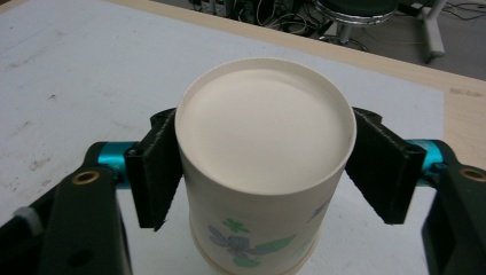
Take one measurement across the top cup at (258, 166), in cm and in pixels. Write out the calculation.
Real span ≈ 5.2 cm
Endpoints: (182, 166), (344, 166)
Apparent span = 344 - 182 = 162 px
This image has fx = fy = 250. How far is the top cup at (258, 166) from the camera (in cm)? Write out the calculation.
Distance from the camera = focal length × real span / apparent span = 250 × 5.2 / 162 = 8.0 cm
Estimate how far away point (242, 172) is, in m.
0.08
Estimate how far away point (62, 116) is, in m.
0.33
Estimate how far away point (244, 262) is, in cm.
10.0
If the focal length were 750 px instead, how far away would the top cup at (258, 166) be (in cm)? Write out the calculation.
Distance from the camera = focal length × real span / apparent span = 750 × 5.2 / 162 = 24.1 cm
